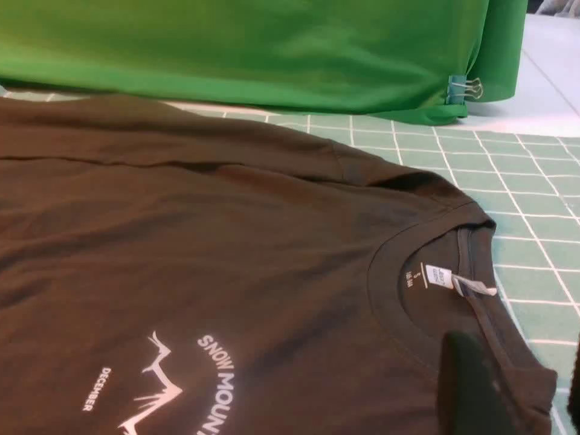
**Would you say the spot at pixel (323, 326) or the spot at pixel (224, 68) is farther from the camera?**
spot at pixel (224, 68)

**As seen in the photo, which lies farther from the camera: the spot at pixel (270, 250) or the spot at pixel (104, 46)?**
spot at pixel (104, 46)

**the depth at the spot at pixel (353, 127), in m? A rough figure will do.**
0.64

**Depth to the spot at pixel (398, 298), please. Answer in m. A rough figure will do.**
0.38

**What's the camera depth reading for the spot at pixel (376, 360), in m? A rough figure will do.**
0.33

**From the spot at pixel (104, 46), how far is the spot at pixel (270, 250), in m? A rough figure will do.**
0.39

